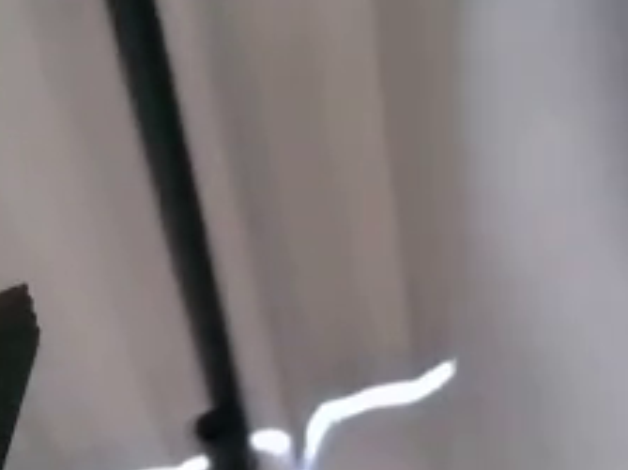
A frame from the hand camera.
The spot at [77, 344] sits 1.25 metres from the camera.
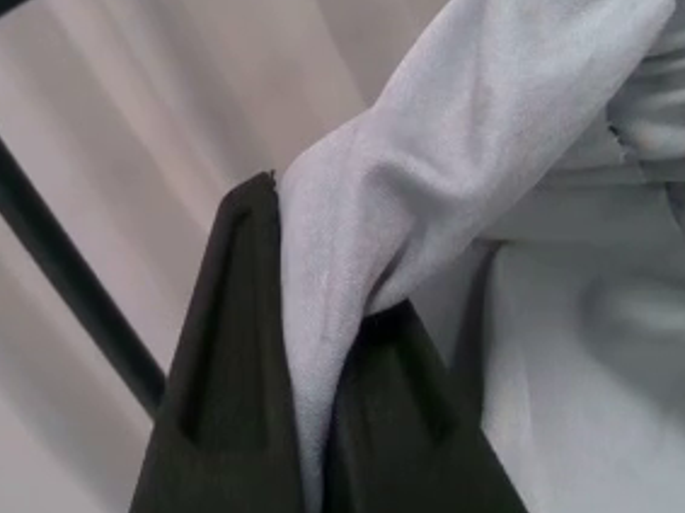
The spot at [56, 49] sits 0.91 metres from the camera.
